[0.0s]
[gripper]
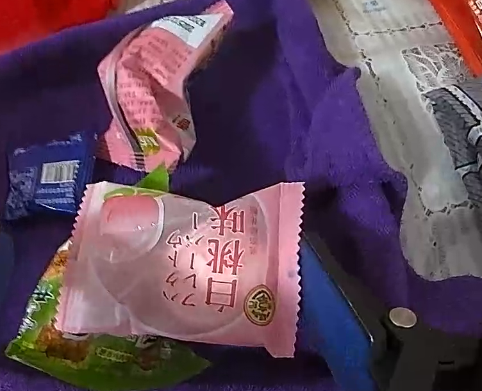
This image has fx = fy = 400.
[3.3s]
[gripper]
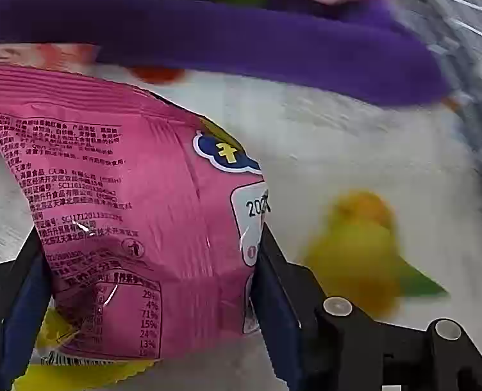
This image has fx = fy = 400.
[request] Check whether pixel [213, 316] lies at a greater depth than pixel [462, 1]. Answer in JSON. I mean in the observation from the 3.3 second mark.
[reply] {"value": false}
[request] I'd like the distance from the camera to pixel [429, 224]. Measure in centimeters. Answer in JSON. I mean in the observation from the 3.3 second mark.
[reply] {"value_cm": 18.5}
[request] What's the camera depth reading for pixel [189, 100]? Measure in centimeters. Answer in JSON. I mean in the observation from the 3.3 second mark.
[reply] {"value_cm": 18.6}
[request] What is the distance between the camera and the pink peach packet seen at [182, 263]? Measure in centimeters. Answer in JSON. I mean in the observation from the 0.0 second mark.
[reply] {"value_cm": 10.4}
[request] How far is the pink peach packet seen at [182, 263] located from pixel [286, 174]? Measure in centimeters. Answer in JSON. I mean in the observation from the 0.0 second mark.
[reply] {"value_cm": 8.4}
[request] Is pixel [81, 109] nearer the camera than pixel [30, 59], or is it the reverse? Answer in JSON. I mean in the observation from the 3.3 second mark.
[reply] {"value": "pixel [81, 109]"}
